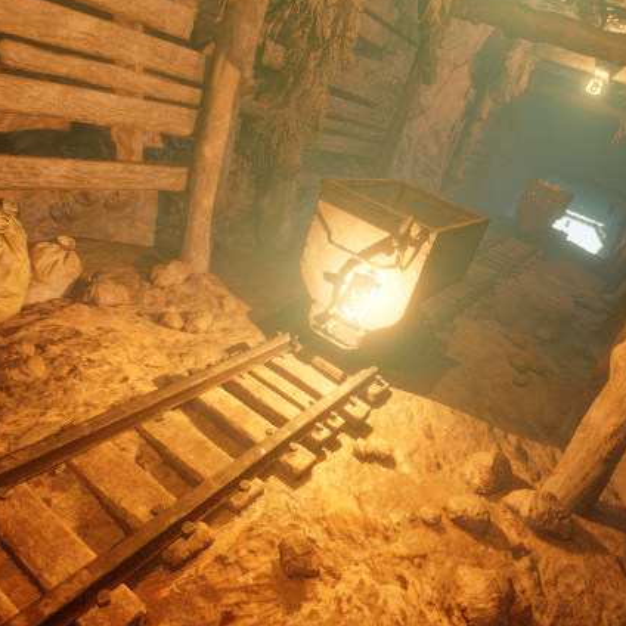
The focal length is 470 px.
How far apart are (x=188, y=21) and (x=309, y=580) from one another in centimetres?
415

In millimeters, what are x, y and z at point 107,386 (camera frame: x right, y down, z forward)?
(-1273, 453, 3191)

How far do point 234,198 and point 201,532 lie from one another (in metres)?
4.08

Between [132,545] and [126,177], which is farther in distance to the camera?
[126,177]

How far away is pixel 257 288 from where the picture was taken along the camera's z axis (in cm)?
533

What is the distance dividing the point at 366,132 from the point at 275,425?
5205 millimetres

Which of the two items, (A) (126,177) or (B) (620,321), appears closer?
(A) (126,177)

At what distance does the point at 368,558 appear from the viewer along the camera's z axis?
2583 mm

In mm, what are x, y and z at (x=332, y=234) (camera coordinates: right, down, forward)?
(174, -623, 3675)

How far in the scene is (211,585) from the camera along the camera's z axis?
2256mm

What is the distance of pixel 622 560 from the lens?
2.89 m

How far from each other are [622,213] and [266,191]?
20.3 m

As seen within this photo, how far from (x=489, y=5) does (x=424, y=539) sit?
22.6ft

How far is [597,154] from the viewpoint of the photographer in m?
16.9

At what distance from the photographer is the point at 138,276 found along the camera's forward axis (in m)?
4.84

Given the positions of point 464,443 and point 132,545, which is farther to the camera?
point 464,443

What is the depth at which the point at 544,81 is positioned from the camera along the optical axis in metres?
11.2

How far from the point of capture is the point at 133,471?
265cm

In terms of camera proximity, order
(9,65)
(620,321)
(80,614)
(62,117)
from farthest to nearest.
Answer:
(620,321)
(62,117)
(9,65)
(80,614)

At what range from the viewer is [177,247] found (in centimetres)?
557

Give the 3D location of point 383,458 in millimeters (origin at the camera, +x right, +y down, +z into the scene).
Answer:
(523, 1041, 3403)

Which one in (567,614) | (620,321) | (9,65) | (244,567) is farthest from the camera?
(620,321)

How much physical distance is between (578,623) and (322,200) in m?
3.19
